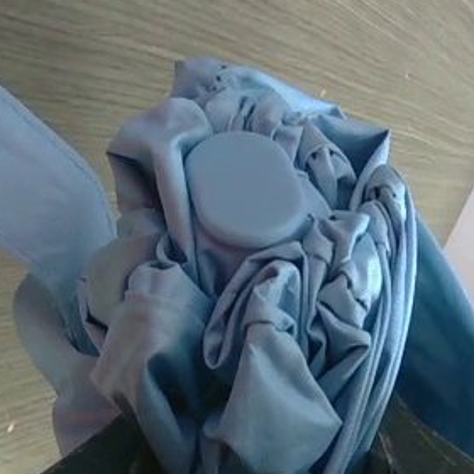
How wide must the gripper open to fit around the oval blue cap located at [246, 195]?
about 18 mm
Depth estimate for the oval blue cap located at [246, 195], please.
about 107 mm
